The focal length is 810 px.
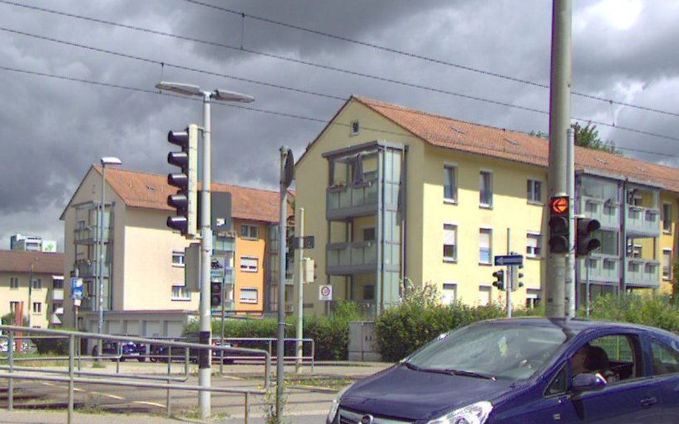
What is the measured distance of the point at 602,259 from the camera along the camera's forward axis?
44.7m

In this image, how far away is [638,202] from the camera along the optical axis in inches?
2007

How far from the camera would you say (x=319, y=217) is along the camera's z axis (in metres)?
42.7

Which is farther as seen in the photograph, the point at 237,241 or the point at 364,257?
the point at 237,241

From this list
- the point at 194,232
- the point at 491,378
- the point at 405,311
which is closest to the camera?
the point at 491,378

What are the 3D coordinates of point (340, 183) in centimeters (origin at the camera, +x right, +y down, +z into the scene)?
(-7, -128, 3901)

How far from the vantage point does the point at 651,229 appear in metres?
47.9

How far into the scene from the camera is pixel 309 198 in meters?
43.3

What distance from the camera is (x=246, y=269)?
229ft

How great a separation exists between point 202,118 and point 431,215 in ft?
93.7

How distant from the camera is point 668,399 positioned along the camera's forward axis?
753 cm

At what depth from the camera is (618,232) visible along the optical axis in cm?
4570

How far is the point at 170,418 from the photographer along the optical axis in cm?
912

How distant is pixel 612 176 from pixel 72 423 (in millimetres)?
41391

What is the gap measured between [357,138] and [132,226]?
2668cm

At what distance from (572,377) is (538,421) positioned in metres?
0.58

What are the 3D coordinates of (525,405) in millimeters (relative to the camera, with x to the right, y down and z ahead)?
(1406, 1444, 6604)

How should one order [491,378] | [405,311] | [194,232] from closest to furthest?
[491,378]
[194,232]
[405,311]

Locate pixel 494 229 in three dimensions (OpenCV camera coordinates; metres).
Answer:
(7.18, 0.91, 41.72)

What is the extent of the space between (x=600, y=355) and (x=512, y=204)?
36.3m

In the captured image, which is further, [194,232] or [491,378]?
[194,232]

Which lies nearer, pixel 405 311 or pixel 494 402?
pixel 494 402

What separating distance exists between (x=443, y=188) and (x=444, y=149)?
169 cm
